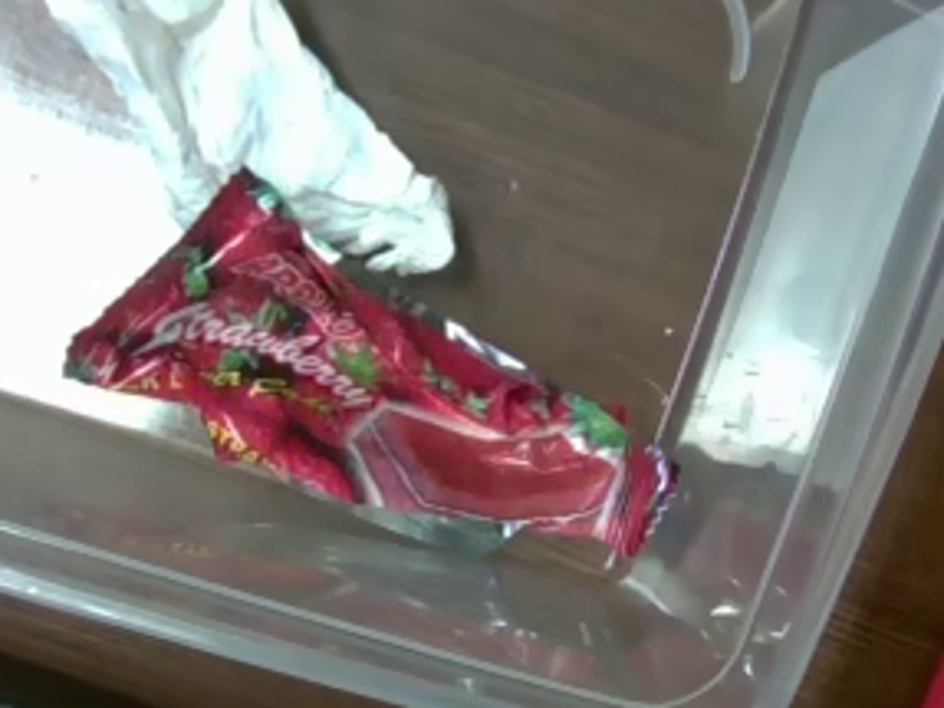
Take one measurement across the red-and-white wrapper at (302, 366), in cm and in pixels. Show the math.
Actual size ≈ 9.8 cm
Edges: (152, 270), (565, 535)
Apparent size = √((565 - 152)² + (535 - 270)²) = 491 px
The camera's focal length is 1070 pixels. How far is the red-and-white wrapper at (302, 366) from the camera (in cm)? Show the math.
Depth = focal length · actual size / apparent size = 1070 · 9.8 / 491 = 21.4 cm
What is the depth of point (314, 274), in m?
0.22
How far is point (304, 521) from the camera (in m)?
0.24
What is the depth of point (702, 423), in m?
0.25
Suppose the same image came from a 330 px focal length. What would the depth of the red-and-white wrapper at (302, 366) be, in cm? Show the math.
Depth = focal length · actual size / apparent size = 330 · 9.8 / 491 = 6.6 cm
